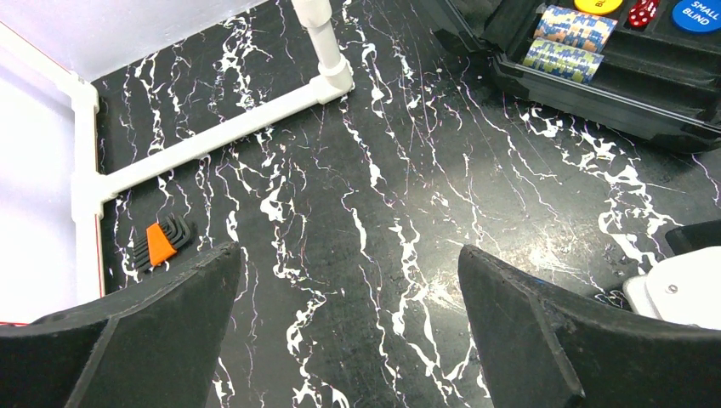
Input: how far do I still have to push forward to be even with the chip stacks
Use mm. A rough figure will do. Write numbers in words.
Output: two hundred ninety-four millimetres
Input: Estimate how far the chip stacks sits to the left or right of the gripper tips. Use mm. A rough figure will do. Write numbers in words.
Output: two hundred twenty-three millimetres to the right
